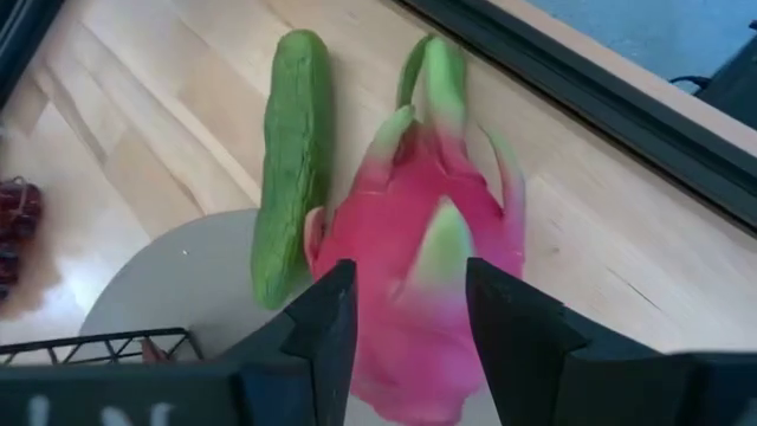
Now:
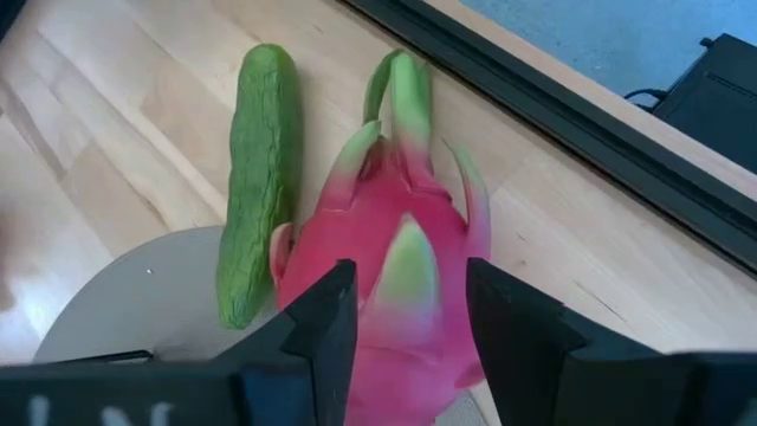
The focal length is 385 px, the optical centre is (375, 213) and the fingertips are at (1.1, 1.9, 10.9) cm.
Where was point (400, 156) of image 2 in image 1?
[434, 141]
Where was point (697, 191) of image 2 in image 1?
[736, 171]
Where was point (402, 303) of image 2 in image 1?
[438, 284]
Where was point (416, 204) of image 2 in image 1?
[452, 187]
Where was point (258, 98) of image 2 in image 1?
[292, 84]
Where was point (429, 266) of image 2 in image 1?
[466, 248]
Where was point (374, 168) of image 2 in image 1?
[408, 152]
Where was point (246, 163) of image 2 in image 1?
[280, 148]
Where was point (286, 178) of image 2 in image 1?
[319, 162]
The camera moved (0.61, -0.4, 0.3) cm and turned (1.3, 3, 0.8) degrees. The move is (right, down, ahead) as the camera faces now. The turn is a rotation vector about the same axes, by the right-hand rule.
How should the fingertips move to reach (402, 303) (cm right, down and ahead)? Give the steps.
Same point in image 1: (438, 284)
Lens distortion: small
Without the rotation = (438, 284) rotated by (-1.3, -3, -0.8) degrees = (419, 292)
Parallax in x = 419 − 402 = 17 px
Pixels from centre = 419 − 375 = 44 px
Depth = (focal length × move right − pixels from centre × move ahead) ÷ parallax = (385 × 0.61 − 44 × 0.3) ÷ 17 = (234.85 − 13.2) ÷ 17 = 221.65 ÷ 17 = 13.0 cm
Right of the camera = (x − centre x) × depth ÷ focal length = (402 − 375) × 13.0 ÷ 385 = 0.9 cm
Down from the camera = (y − centre y) × depth ÷ focal length = (303 − 213) × 13.0 ÷ 385 = 3.0 cm
From the fingertips = (right, down, depth) − fingertips = (0.9, 3.0, 13.0) − (1.1, 1.9, 10.9) = (-0.2, 1.1, 2.1) cm
Would closing now pinch that exact spot? no
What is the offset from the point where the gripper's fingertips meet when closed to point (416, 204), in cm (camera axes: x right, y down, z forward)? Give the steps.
Same point in image 1: (452, 187)
Lens distortion: small
Without the rotation = (452, 187) rotated by (-1.3, -3, -0.8) degrees = (431, 195)
Parallax in x = 431 − 416 = 15 px
Pixels from centre = 431 − 375 = 56 px
Depth = (focal length × move right − pixels from centre × move ahead) ÷ parallax = (385 × 0.61 − 56 × 0.3) ÷ 15 = (234.85 − 16.8) ÷ 15 = 218.05 ÷ 15 = 14.5 cm
Right of the camera = (x − centre x) × depth ÷ focal length = (416 − 375) × 14.5 ÷ 385 = 1.5 cm
Down from the camera = (y − centre y) × depth ÷ focal length = (204 − 213) × 14.5 ÷ 385 = -0.3 cm
From the fingertips = (right, down, depth) − fingertips = (1.5, -0.3, 14.5) − (1.1, 1.9, 10.9) = (0.4, -2.2, 3.6) cm
Would closing now pinch that exact spot? no
